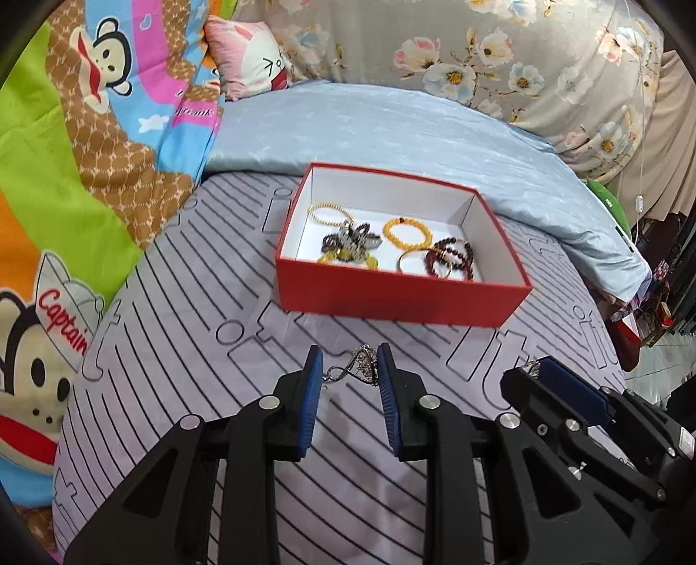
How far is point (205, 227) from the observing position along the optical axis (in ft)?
0.995

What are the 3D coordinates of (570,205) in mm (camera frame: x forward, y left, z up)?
(497, -581, 200)

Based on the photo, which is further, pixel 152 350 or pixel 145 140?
pixel 145 140

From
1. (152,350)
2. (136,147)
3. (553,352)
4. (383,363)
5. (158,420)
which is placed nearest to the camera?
(383,363)

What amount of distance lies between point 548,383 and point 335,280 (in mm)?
165

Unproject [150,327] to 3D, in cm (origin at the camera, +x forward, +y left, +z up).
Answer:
(20.2, 18.9, -4.3)

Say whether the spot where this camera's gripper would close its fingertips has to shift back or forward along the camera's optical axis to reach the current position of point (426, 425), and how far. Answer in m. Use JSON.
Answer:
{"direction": "back", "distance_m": 0.060}

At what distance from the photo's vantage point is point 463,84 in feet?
2.674

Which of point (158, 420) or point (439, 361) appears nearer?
point (158, 420)

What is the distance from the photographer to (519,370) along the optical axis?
106 millimetres

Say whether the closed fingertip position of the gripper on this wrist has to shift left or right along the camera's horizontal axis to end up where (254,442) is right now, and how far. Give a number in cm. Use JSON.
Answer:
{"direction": "left", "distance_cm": 2.4}

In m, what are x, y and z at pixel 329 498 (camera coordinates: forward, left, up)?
(0.142, 0.013, -0.151)

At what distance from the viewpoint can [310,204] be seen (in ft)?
1.144

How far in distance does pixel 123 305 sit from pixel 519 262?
0.416 metres

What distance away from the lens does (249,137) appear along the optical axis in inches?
16.83

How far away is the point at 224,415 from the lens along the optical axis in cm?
17.0

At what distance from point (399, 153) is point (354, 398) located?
0.424 meters

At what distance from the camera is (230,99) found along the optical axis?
649mm

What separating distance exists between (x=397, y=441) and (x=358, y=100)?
3.064 feet

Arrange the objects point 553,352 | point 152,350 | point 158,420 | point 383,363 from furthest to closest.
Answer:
point 553,352
point 152,350
point 158,420
point 383,363

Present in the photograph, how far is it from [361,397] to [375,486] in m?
0.073

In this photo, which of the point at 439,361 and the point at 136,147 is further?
the point at 136,147

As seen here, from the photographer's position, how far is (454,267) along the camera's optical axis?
0.303 metres

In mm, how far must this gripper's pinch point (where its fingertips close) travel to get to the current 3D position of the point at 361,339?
102

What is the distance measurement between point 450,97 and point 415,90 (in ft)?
0.509

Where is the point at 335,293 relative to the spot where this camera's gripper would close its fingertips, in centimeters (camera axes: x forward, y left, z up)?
(8.7, 1.0, 2.6)

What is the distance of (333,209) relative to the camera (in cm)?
35.4
